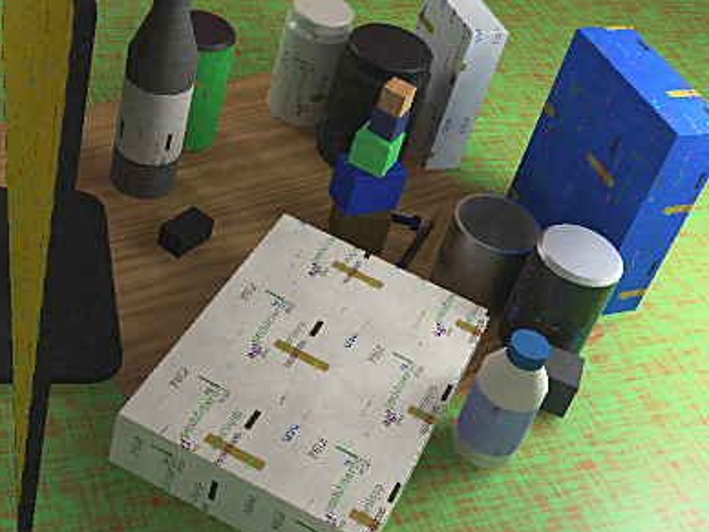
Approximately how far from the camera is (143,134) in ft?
3.44

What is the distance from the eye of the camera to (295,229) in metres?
1.03

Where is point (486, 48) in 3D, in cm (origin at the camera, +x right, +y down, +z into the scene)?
(12.4, -20.3, 115.0)

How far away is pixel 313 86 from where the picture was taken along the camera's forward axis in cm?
119.9

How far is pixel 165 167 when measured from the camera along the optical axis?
1.08 meters

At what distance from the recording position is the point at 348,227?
1090 millimetres

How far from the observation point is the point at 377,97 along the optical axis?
1.13m

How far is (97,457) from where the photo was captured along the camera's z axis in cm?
87.6

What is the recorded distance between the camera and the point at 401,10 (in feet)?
4.82

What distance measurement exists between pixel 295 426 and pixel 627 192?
14.59 inches

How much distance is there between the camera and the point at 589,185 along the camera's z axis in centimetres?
109.5

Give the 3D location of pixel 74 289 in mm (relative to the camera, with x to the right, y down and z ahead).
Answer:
(-225, 19, 978)

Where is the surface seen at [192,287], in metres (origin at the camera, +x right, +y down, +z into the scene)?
(-0.136, 0.018, 1.028)

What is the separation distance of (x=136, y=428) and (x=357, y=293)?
0.765ft
